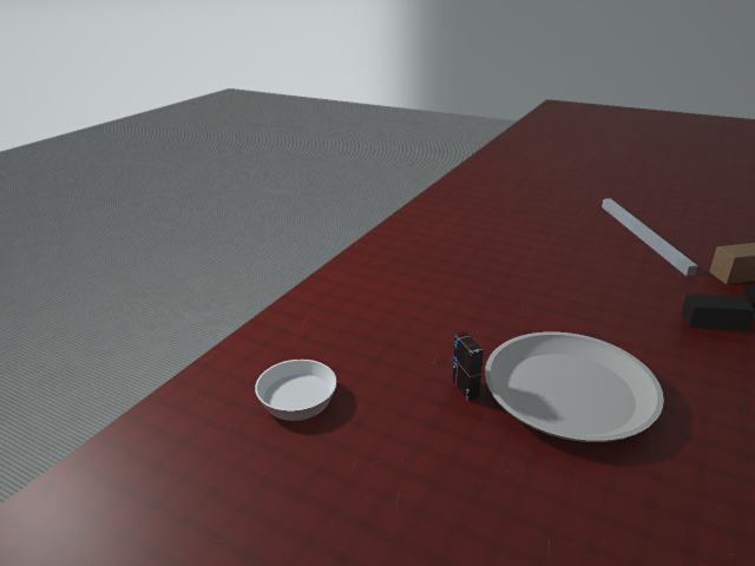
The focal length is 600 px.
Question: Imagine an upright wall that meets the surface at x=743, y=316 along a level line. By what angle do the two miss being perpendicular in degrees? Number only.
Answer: 89

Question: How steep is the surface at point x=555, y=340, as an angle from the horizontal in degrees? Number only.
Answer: 43

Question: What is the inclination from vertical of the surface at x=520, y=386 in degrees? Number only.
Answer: 90

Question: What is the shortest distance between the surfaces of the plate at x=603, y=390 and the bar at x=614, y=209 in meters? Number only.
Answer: 0.227

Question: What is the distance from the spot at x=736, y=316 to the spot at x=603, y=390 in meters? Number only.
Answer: 0.200

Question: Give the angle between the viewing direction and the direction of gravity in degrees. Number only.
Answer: 61

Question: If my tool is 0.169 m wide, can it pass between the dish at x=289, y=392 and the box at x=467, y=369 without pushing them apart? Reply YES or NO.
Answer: NO.

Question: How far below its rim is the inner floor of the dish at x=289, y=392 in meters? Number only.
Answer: 0.013

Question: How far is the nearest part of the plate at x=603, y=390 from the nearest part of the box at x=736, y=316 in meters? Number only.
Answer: 0.115

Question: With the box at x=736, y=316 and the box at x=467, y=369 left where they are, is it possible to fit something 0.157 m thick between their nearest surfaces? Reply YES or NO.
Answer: YES.

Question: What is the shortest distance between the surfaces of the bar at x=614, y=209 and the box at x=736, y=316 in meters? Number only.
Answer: 0.092

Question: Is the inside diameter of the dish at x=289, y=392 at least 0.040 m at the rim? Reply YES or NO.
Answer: YES.

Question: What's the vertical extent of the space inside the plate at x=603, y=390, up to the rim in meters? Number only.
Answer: 0.013

